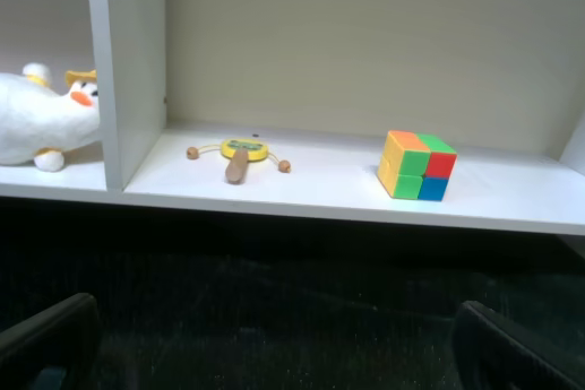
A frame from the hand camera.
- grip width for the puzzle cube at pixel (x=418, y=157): 6 centimeters
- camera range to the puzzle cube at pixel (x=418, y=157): 32 centimeters
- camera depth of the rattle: 38 centimeters
